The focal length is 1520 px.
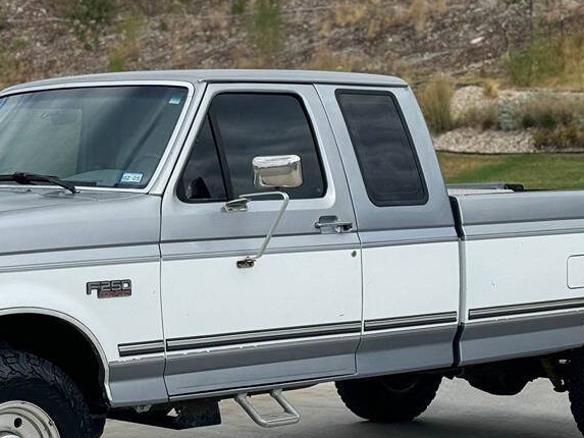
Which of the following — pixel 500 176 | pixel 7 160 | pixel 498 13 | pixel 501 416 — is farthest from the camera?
pixel 498 13

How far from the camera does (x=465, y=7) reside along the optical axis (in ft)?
165

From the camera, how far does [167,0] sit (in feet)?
190

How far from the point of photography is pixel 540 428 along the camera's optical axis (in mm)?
9878

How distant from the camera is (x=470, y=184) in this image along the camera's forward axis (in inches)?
400

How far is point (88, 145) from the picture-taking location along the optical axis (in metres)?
7.34

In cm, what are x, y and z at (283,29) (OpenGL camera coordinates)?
(-27, 644, -5153)

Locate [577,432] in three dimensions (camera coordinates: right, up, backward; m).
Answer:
(1.77, -1.32, -9.75)

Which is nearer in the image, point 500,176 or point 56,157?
point 56,157

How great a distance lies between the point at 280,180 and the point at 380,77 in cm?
179

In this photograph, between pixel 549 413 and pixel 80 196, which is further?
pixel 549 413

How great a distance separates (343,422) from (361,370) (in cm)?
247

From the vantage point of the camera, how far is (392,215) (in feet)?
25.7

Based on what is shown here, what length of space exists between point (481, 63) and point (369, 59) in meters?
4.32

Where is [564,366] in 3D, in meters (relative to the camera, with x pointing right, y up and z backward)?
(1.57, -0.85, -9.08)

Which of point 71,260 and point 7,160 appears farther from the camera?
point 7,160

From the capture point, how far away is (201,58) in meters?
50.8

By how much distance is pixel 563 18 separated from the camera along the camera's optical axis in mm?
45598

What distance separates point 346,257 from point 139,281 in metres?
1.29

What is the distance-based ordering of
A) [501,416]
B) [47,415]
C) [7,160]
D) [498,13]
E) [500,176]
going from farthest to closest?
[498,13] > [500,176] > [501,416] > [7,160] > [47,415]

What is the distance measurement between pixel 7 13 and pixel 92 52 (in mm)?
10308

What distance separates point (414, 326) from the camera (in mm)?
7848

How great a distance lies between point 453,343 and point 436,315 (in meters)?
0.21
